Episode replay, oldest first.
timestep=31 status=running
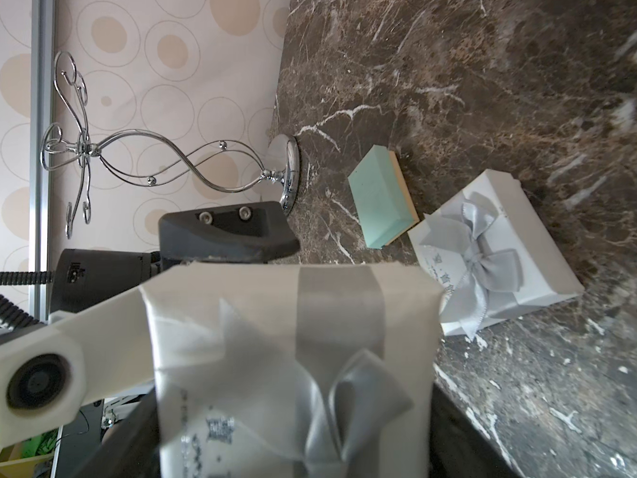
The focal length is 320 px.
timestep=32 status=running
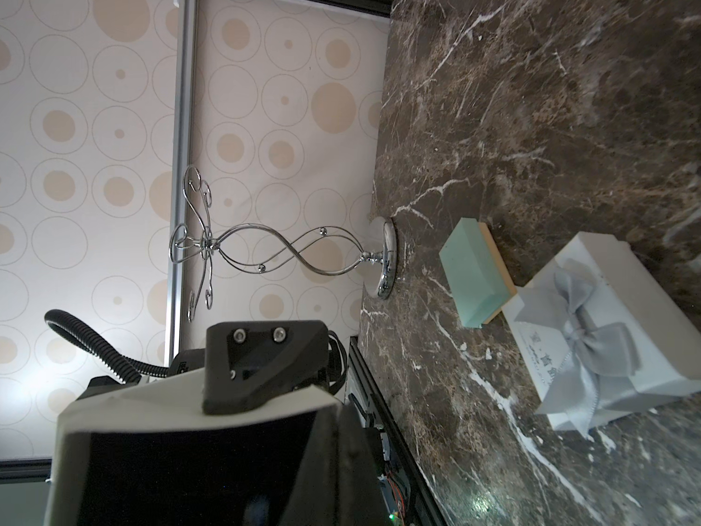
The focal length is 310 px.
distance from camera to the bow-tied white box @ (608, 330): 14.7 cm.
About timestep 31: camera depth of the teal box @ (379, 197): 29.7 cm.
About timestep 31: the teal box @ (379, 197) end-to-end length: 8.2 cm.
